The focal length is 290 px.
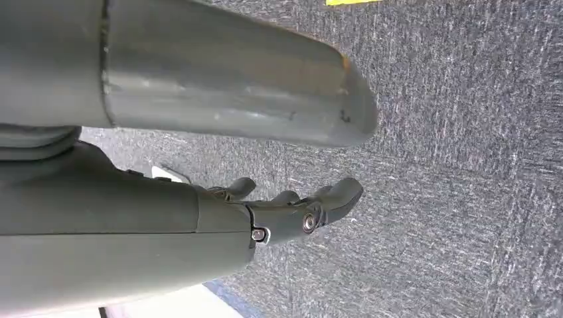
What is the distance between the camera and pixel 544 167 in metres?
0.47

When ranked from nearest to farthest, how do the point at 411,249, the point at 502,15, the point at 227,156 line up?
the point at 502,15
the point at 411,249
the point at 227,156

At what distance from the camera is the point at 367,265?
2.529 ft

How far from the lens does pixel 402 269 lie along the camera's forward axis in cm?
70.2

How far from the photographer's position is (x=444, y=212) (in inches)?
23.33

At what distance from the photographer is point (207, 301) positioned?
1.59 m

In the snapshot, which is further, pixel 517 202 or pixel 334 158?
pixel 334 158

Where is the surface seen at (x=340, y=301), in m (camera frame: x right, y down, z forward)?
(0.182, 0.435, 0.884)

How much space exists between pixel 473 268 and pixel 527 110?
13.10 inches

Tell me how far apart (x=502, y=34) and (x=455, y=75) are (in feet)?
0.27

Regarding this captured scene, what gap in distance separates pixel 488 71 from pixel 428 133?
0.466ft

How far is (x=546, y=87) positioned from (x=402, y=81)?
0.22m

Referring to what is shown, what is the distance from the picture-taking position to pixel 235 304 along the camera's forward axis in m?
1.40

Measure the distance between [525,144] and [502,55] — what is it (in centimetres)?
15.3

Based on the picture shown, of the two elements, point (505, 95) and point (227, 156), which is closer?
point (505, 95)

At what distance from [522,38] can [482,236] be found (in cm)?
36.2

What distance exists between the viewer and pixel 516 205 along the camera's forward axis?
19.97 inches

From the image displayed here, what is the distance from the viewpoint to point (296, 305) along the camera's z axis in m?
1.05

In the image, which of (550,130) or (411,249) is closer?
(550,130)

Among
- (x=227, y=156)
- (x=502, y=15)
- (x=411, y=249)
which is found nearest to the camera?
(x=502, y=15)

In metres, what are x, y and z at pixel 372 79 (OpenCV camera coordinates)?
(0.190, -0.173, 0.603)

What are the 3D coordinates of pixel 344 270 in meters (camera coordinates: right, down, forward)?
(0.183, 0.319, 0.832)

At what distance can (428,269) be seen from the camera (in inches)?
25.85
